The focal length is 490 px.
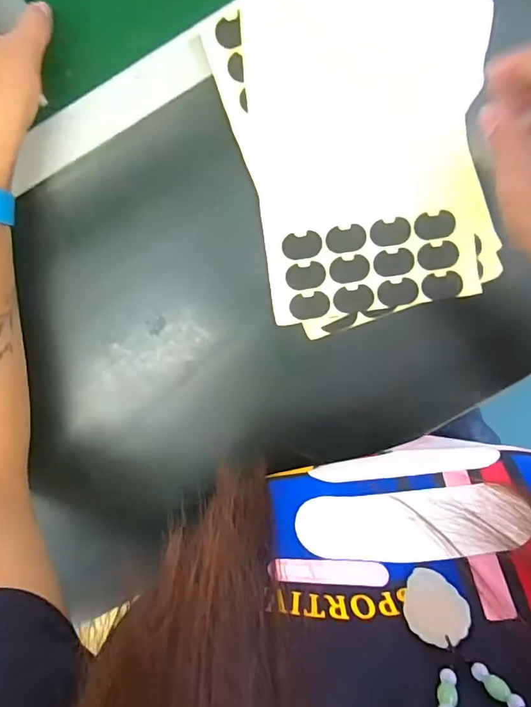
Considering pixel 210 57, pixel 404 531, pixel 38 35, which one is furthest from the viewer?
pixel 210 57

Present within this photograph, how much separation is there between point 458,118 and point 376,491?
0.271 metres

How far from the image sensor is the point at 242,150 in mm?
348

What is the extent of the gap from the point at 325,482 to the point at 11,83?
11.34 inches

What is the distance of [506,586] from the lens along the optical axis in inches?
7.81

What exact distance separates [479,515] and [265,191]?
0.248 metres

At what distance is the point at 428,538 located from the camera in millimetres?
222

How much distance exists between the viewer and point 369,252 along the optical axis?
36.4cm

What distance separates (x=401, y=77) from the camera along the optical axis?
35.6 centimetres

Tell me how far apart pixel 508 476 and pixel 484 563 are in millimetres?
45

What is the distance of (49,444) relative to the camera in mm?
377

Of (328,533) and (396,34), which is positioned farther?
(396,34)

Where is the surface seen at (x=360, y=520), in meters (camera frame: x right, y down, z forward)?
(0.045, 0.080, 0.232)

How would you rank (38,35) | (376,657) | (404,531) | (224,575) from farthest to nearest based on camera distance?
(38,35), (404,531), (224,575), (376,657)

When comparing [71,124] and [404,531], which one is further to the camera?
[71,124]

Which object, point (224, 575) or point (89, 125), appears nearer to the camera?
point (224, 575)

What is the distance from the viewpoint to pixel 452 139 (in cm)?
35.9

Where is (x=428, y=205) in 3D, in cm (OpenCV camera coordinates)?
(11.7, -10.7, 36.5)

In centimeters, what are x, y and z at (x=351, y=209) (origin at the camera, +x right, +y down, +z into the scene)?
(6.1, -10.4, 36.2)

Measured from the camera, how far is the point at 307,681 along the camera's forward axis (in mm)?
170

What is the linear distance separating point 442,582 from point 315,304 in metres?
0.209

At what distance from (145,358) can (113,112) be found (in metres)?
0.177

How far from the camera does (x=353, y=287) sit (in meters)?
0.364
